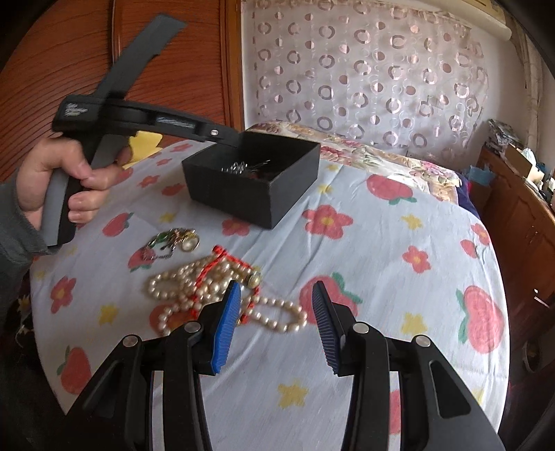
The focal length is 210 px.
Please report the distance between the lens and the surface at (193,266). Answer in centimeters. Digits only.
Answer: 17.2
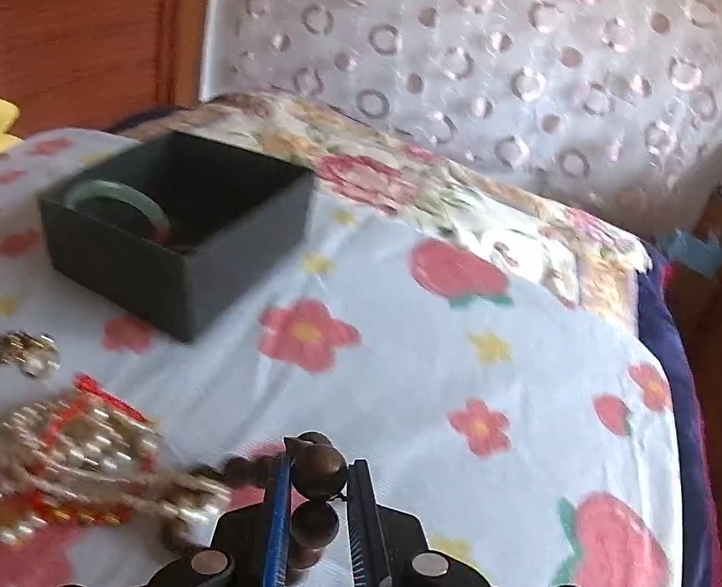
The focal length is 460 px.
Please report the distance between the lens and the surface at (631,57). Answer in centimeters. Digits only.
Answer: 148.1
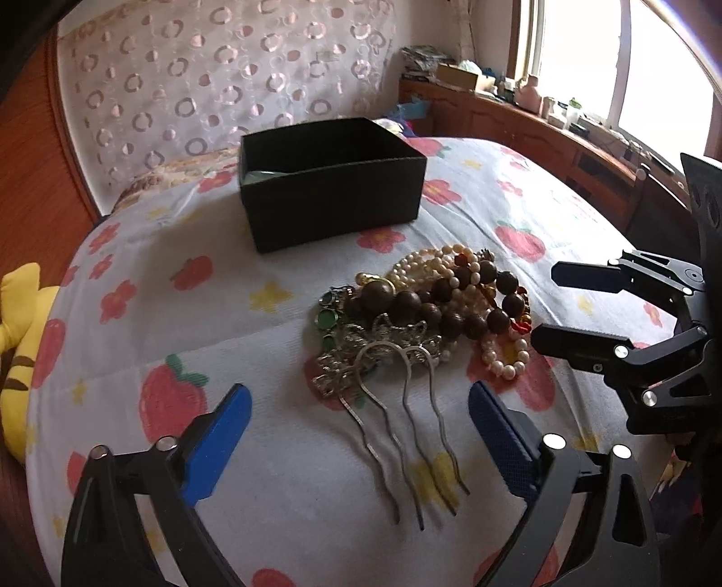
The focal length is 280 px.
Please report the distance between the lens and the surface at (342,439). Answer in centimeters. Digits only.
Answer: 11.3
